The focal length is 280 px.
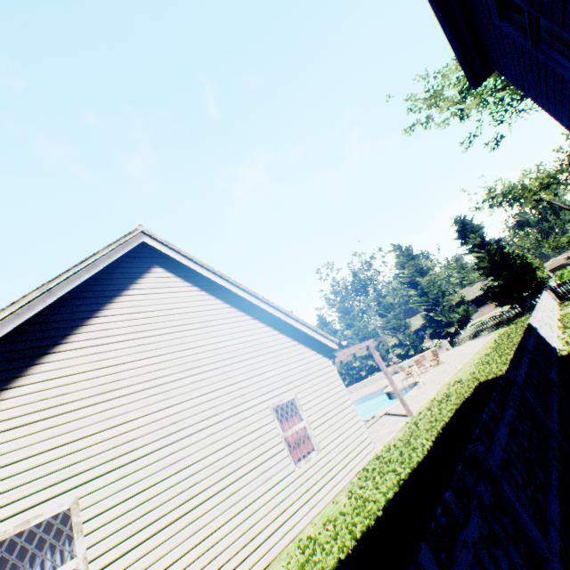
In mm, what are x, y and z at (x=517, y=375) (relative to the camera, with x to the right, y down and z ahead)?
(4124, 1601, 5047)

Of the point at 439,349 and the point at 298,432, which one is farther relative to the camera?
the point at 439,349

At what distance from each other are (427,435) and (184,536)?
6046 millimetres

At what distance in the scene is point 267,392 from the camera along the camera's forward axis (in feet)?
24.4

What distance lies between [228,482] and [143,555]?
5.52ft

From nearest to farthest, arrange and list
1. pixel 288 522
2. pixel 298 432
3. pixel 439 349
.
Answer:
pixel 288 522 < pixel 298 432 < pixel 439 349

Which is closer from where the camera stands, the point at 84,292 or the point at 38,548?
the point at 38,548

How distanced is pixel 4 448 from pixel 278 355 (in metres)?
5.75

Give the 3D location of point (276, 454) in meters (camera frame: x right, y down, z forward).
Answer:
(-0.20, 3.96, 6.65)

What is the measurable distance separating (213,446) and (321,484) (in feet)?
9.67

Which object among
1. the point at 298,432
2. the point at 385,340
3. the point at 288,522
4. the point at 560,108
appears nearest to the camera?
the point at 560,108

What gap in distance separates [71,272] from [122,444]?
3.42 metres

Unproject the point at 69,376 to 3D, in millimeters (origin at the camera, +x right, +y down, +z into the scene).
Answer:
(-3883, 1648, 5145)

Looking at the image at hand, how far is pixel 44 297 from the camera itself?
17.2 ft

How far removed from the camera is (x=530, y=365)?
6113 millimetres

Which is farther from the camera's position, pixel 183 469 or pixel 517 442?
pixel 183 469

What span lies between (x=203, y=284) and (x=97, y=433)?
4244mm

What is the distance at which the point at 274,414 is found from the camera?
7199mm

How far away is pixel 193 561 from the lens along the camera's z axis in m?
4.75

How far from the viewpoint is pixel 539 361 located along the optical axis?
646 centimetres

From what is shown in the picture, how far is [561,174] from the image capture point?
3925 cm

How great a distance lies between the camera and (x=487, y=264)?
29359 mm

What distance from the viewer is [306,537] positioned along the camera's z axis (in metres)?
5.56
